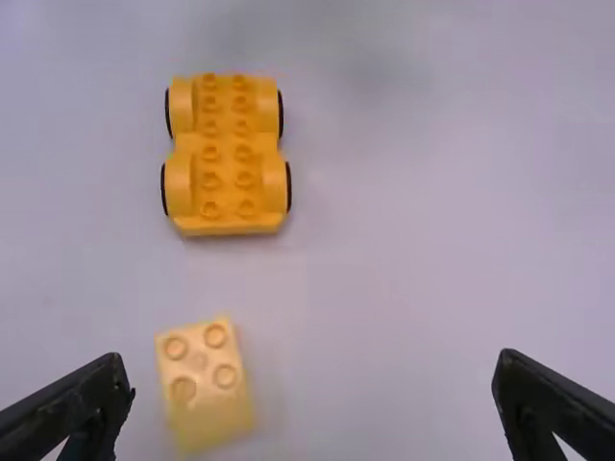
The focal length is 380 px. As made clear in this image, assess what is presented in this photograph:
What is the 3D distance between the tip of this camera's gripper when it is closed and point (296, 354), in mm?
79

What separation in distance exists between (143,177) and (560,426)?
19.8 cm

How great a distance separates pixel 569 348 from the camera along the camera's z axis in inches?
7.43

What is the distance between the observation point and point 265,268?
18.6 cm

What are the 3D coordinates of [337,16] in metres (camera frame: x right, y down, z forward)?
(0.021, -0.157, 0.270)

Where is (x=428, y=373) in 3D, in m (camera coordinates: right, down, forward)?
(0.056, 0.064, 0.175)

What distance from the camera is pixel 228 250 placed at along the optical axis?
0.188 metres

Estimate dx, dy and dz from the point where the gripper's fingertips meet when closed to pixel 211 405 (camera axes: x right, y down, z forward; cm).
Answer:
(-3.8, 3.1, 5.0)

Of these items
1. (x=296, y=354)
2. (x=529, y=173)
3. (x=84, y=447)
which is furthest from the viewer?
(x=529, y=173)

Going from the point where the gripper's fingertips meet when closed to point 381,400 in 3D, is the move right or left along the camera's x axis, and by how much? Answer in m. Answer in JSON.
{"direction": "right", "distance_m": 0.032}

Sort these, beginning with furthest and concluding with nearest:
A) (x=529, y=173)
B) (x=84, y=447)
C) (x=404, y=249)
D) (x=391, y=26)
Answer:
(x=391, y=26) → (x=529, y=173) → (x=404, y=249) → (x=84, y=447)

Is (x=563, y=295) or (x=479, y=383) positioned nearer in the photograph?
(x=479, y=383)

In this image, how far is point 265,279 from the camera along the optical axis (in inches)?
7.24

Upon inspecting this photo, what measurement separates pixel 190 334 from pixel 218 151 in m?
0.086

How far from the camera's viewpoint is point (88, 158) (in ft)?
0.651

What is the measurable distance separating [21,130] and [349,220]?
18.3 cm

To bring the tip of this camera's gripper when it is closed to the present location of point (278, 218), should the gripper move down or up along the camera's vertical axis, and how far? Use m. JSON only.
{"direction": "up", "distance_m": 0.043}

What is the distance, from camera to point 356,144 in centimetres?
22.5

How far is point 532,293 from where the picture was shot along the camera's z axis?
199 millimetres

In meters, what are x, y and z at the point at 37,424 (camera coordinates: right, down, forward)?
(-0.048, 0.033, 0.066)

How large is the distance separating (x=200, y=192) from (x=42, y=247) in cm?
8.0

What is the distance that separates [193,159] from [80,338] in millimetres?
94

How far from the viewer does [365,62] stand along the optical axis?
254 millimetres

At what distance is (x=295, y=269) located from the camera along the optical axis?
18.8 centimetres

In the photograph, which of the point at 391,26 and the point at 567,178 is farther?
the point at 391,26

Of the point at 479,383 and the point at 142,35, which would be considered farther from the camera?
the point at 142,35
